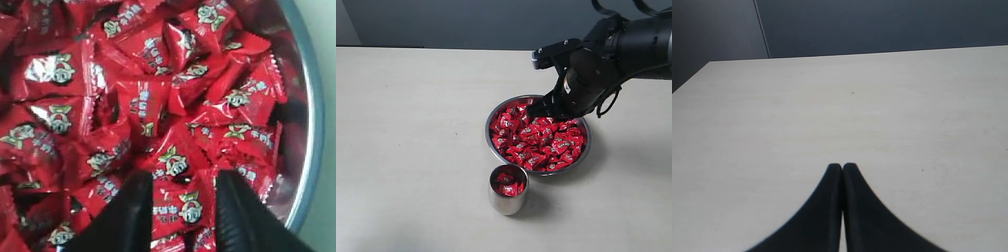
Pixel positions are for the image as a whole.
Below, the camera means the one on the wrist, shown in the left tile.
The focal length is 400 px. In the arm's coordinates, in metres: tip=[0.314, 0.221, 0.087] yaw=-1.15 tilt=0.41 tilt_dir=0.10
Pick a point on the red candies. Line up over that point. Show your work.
Red candies: at (92, 59)
Spot straight below the gripper: (161, 158)
Gap right in the picture: about -0.035 m
Gap up in the picture: about 0.050 m
Picture right, in the arm's axes = (cos(yaw), sin(yaw)) = (cos(-1.15), sin(-1.15)) = (0.408, -0.913)
Picture up, in the arm's axes = (-sin(yaw), cos(yaw)) = (0.913, 0.408)
Move = gap right * picture right + gap up * picture up = -0.035 * (0.408, -0.913) + 0.050 * (0.913, 0.408) = (0.031, 0.052) m
New position = tip + move = (0.314, 0.221) + (0.031, 0.052) = (0.345, 0.273) m
Distance to move = sqrt(0.031^2 + 0.052^2) = 0.061 m
Lined up to begin with (within 0.02 m)? 0.061 >= 0.02, so no
